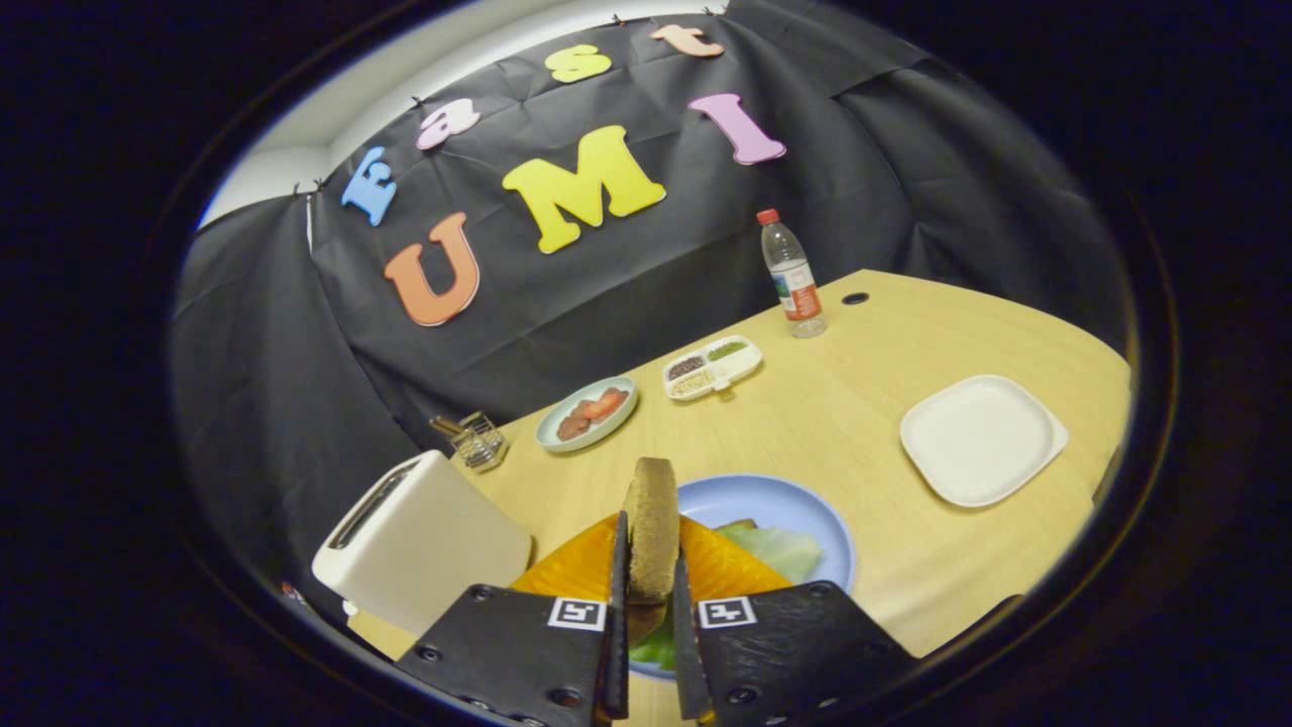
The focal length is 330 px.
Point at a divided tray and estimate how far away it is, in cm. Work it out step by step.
Pixel: (713, 367)
Endpoints: (665, 389), (759, 348)
Size in pixels = sqrt((759 - 665)^2 + (389 - 348)^2) = 103 px
Real size ≈ 17.1 cm
Distance = focal length * real size / size in pixels = 330 * 17.1 / 103 = 54.8 cm
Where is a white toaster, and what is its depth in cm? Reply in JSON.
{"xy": [419, 540], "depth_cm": 15.8}
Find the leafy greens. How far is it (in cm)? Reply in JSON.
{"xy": [782, 550], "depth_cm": 16.5}
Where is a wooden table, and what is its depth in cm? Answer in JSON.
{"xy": [858, 424], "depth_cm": 27.3}
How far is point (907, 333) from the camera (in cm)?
35.3
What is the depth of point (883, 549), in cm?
14.4
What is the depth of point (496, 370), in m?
0.823
